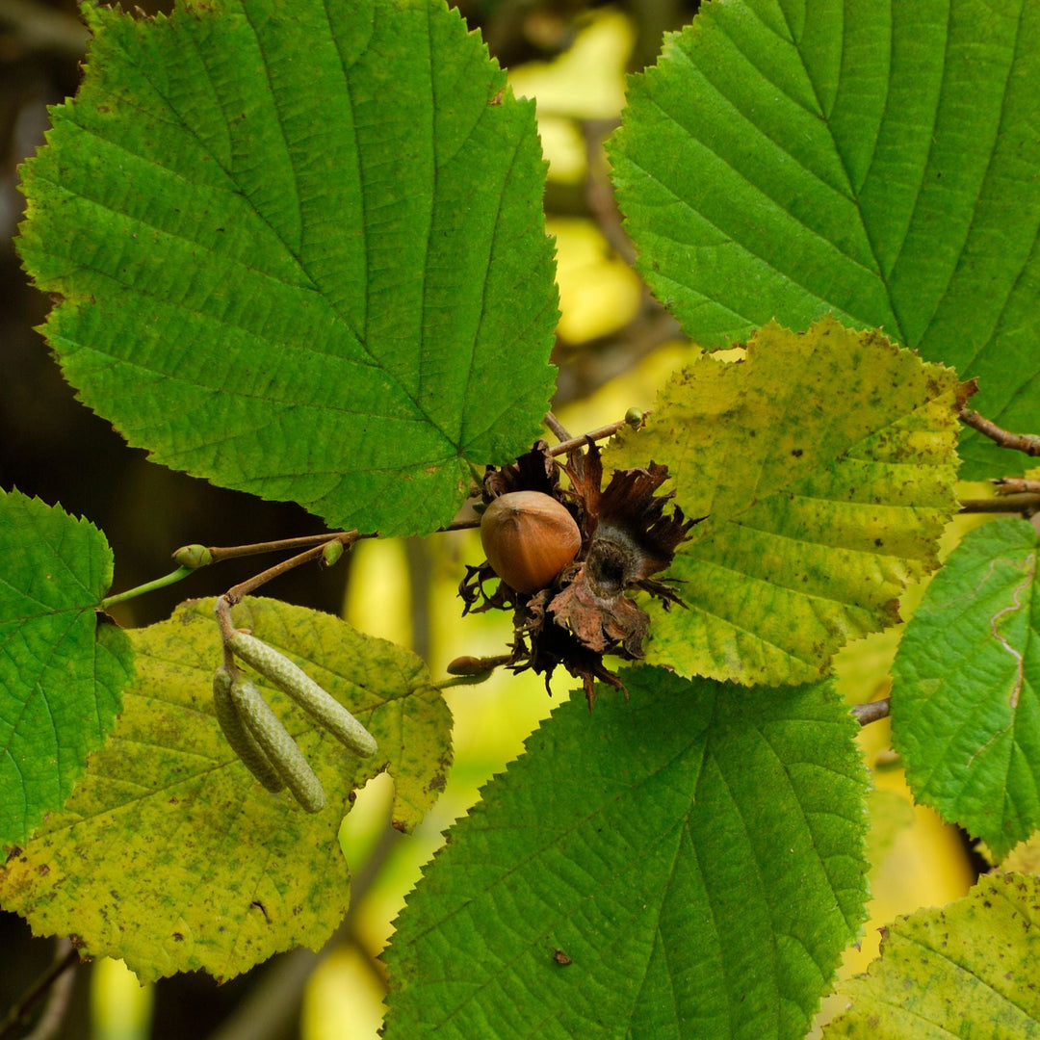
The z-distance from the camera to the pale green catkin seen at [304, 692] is 27.1 centimeters.
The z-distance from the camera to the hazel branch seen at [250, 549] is 28.2 centimeters.
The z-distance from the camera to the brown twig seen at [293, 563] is 28.3 centimeters.
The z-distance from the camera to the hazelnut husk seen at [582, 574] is 26.1 centimeters.
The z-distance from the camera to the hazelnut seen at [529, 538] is 25.7 centimeters.
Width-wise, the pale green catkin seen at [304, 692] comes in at 0.5 centimeters.
